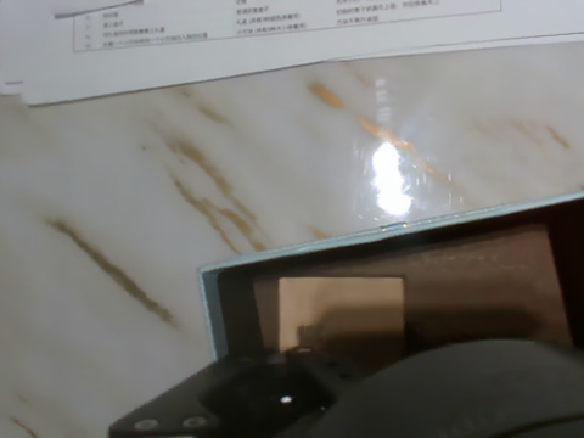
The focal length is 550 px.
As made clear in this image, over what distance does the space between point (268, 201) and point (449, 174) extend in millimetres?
87

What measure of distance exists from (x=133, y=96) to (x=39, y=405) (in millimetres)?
169

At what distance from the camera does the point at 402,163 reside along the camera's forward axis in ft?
0.866

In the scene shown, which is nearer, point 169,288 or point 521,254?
point 521,254

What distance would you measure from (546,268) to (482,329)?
3.9 cm

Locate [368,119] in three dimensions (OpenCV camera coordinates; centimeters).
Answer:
(3.7, -4.8, 26.7)

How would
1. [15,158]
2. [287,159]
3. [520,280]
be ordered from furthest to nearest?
[15,158], [287,159], [520,280]

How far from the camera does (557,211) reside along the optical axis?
9.40 inches

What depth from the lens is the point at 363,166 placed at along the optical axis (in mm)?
267

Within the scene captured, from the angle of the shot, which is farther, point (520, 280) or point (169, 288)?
point (169, 288)

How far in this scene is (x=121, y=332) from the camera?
280 mm

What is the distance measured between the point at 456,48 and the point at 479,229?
8.6cm

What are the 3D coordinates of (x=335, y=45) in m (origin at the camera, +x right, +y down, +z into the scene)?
(0.021, -0.085, 0.270)

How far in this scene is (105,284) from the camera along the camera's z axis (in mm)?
283

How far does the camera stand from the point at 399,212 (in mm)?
263

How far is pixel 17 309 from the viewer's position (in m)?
0.289

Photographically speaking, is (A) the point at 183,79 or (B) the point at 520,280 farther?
(A) the point at 183,79

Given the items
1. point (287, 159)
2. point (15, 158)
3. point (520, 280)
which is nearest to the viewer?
point (520, 280)

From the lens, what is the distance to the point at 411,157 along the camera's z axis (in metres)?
0.263

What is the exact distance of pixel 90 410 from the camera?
0.281 meters

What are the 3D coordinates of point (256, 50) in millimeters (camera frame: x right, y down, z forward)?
(-18, -84, 276)

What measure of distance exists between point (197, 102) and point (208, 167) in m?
0.034

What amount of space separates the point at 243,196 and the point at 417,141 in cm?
8.8
